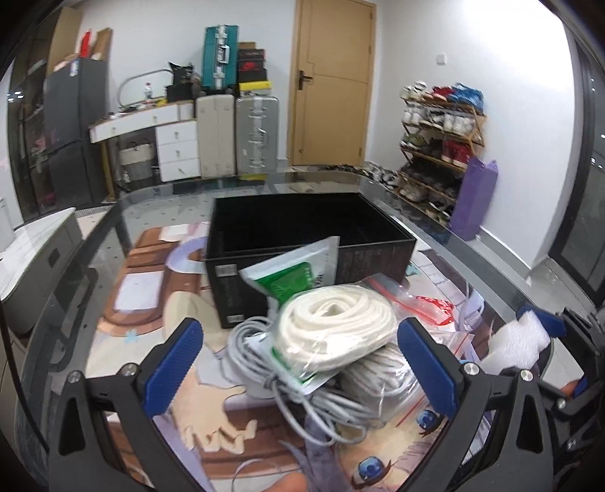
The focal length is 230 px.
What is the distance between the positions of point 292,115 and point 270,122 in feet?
1.946

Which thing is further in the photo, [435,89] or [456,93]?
[435,89]

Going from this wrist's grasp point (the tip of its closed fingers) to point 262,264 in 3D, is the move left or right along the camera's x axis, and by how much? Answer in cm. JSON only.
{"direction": "left", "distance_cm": 2.5}

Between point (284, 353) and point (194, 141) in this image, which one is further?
point (194, 141)

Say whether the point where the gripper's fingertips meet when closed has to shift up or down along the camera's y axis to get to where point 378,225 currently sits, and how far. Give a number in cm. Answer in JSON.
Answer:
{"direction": "up", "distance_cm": 6.3}

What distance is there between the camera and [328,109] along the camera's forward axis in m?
2.107

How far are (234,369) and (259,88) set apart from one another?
1990 millimetres

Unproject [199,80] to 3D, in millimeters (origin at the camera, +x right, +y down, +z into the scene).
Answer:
(-820, -1383, 1366)

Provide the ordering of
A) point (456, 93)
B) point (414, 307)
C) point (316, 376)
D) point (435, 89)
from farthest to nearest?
point (435, 89) → point (456, 93) → point (414, 307) → point (316, 376)

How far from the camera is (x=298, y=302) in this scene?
5.31 inches

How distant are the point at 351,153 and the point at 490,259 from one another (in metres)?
1.909

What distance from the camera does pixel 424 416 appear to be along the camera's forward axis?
0.403 feet

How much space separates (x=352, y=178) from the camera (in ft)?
2.123

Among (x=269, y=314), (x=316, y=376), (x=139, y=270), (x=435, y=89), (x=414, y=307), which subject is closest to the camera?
(x=316, y=376)

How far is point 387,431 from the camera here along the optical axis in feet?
0.384

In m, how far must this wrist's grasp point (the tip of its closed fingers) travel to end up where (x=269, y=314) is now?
0.056

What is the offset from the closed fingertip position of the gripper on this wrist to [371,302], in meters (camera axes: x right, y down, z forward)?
(0.045, -0.002, 0.012)

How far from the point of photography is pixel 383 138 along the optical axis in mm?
2182

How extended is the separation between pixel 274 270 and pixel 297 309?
3.3cm

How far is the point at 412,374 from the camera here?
107 mm

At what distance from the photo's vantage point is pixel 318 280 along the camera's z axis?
170 mm

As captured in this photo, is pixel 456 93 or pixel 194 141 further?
pixel 194 141

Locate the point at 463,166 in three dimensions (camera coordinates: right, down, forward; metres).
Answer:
(1.026, -0.537, 1.128)

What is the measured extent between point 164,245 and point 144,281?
0.250ft

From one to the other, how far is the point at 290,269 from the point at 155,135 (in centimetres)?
209.4

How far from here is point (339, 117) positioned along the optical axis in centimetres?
219.5

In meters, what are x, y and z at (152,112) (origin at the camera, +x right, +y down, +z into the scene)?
(-1.147, -1.078, 1.282)
